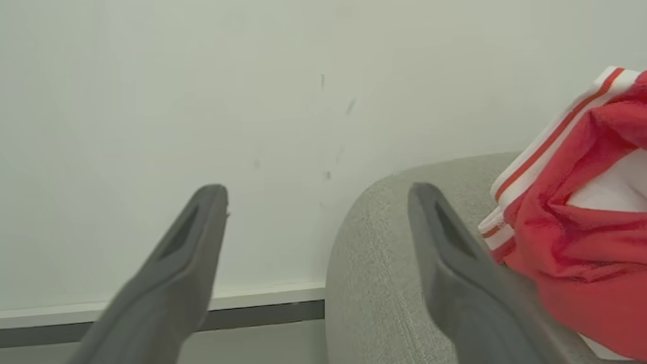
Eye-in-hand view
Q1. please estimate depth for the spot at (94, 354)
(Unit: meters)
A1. 0.067

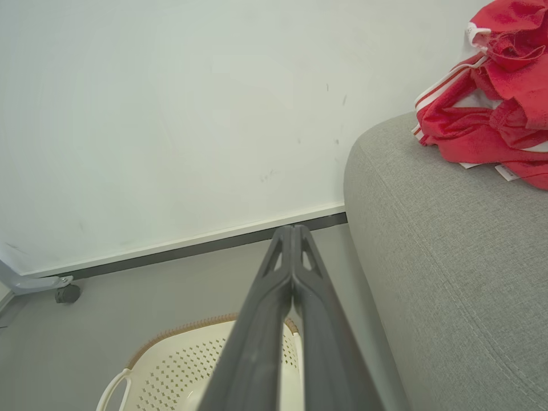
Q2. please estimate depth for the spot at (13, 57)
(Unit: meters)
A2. 0.619

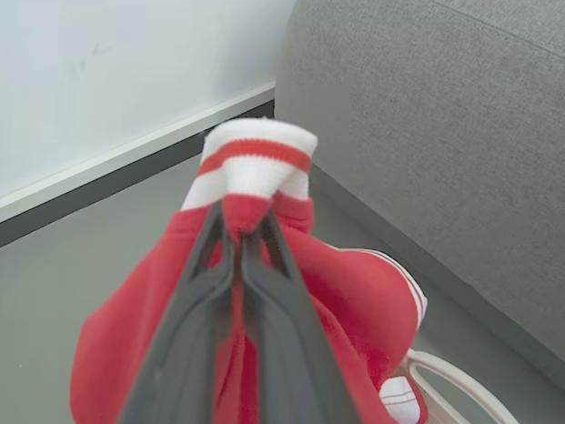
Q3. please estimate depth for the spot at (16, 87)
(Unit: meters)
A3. 0.426

